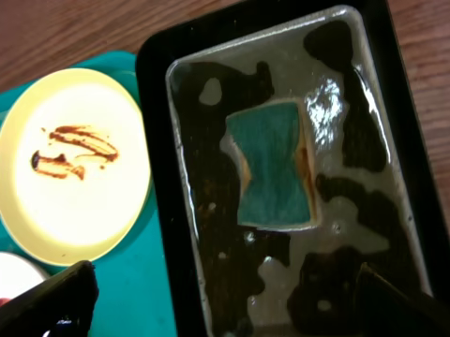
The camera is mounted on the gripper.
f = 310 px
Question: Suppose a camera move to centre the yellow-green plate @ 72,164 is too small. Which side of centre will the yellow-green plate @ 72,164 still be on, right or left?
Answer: Left.

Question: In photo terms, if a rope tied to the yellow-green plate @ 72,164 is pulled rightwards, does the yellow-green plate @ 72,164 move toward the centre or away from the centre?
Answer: Toward the centre.

